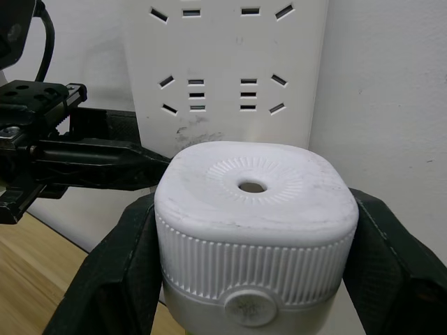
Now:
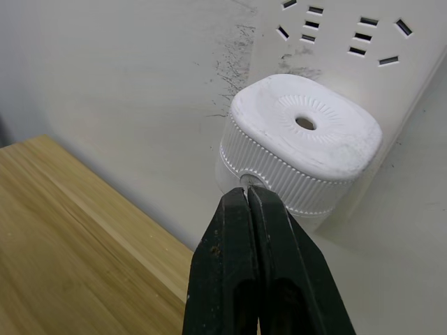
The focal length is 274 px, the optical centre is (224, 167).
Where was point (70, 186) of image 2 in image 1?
[24, 240]
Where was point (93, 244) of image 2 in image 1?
[46, 299]
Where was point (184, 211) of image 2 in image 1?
hidden
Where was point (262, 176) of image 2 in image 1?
moved
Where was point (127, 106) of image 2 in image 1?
hidden
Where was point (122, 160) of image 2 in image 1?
[76, 208]
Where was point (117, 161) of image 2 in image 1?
[71, 209]
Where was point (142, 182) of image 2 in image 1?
[97, 227]
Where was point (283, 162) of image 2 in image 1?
moved
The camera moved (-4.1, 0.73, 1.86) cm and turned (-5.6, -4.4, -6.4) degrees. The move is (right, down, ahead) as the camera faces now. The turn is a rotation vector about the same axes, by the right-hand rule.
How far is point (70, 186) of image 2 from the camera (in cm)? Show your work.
In image 1: (24, 240)
Lens distortion: too large to triangulate
Estimated depth ≈ 40.7 cm
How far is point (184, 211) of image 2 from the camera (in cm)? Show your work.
In image 1: hidden, so can't triangulate
Estimated depth ≈ 35.3 cm
